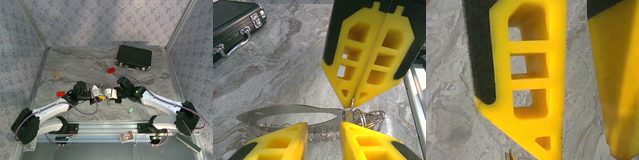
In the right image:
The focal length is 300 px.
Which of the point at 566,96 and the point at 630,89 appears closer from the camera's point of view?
the point at 630,89

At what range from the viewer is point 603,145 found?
249 millimetres

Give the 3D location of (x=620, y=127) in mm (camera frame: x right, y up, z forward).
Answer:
(31, -17, 103)

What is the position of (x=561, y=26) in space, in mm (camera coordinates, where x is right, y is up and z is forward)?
(8, 14, 78)

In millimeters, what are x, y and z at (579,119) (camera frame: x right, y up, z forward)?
(41, -35, 255)

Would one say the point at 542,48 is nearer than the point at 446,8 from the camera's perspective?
Yes

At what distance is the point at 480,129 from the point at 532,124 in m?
0.156

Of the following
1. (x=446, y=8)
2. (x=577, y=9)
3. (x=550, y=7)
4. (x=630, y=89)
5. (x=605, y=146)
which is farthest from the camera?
(x=577, y=9)

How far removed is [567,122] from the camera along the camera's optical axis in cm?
25.1

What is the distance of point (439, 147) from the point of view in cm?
22.4

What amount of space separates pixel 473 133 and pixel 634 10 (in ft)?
0.566

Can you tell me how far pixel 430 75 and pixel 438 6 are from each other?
0.069m

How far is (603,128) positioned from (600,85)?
0.144 metres

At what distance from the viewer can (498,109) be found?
8.4 centimetres

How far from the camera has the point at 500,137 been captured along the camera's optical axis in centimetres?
23.6

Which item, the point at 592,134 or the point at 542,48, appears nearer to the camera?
the point at 542,48

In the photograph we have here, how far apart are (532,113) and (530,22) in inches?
1.08

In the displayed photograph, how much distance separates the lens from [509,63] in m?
0.079

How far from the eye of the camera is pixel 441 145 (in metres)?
0.225

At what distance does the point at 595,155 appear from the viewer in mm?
243

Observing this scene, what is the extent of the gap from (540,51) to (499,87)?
15mm

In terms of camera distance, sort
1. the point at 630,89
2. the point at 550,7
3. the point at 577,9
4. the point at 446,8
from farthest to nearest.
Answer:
the point at 577,9
the point at 446,8
the point at 630,89
the point at 550,7

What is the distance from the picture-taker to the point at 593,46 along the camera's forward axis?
0.422ft
